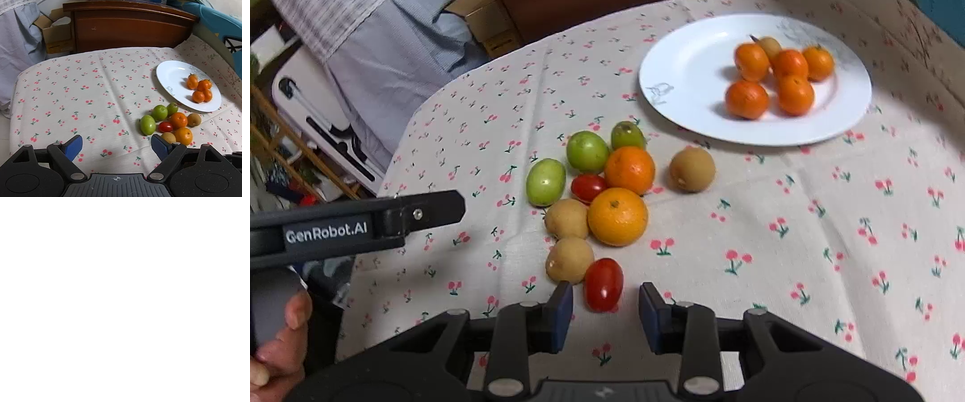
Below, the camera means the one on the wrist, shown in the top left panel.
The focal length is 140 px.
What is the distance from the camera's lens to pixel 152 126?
0.715ft

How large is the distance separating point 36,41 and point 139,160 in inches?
22.67

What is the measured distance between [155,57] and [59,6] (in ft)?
2.141

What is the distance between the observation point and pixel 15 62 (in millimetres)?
415

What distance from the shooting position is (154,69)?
1.225 ft

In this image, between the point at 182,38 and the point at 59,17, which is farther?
the point at 59,17

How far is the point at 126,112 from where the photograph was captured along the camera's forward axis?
256 millimetres

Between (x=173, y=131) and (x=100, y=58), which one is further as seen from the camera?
(x=100, y=58)

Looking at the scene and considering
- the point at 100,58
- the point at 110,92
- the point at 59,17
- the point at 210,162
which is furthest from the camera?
the point at 59,17

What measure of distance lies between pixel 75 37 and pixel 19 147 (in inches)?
14.75

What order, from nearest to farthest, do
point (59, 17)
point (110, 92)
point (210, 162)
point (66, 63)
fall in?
point (210, 162), point (110, 92), point (66, 63), point (59, 17)

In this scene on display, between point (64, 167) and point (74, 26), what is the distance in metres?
0.436

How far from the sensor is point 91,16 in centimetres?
36.4

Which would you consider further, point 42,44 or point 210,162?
point 42,44

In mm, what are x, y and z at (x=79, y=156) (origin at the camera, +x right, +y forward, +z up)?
(-64, 188, -89)

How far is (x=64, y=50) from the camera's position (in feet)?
1.799

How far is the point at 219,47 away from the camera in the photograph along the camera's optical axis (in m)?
0.341

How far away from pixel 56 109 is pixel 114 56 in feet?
0.776

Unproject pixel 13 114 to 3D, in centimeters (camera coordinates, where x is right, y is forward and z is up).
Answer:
(-23.0, 21.9, -3.2)

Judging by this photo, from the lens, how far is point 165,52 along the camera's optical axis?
456 millimetres

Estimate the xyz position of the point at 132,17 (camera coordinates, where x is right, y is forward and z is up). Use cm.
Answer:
(4.1, 38.8, 26.9)

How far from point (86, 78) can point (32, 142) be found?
0.633 feet

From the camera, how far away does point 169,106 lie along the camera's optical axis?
24.8 cm
